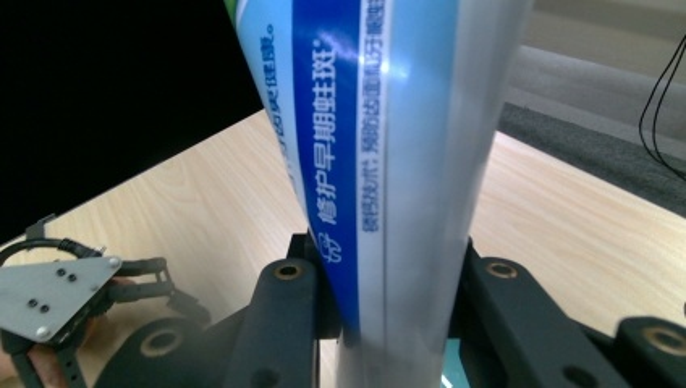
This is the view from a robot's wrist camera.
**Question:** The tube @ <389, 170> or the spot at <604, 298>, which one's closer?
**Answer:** the tube @ <389, 170>

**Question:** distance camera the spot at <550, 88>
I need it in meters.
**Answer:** roughly 1.488 m

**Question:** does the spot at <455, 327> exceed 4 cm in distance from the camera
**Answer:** yes

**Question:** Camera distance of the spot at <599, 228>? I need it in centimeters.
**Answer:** roughly 33.0 cm

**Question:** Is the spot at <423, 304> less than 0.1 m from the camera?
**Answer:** yes

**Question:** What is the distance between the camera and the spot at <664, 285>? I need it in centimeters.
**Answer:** roughly 28.6 cm

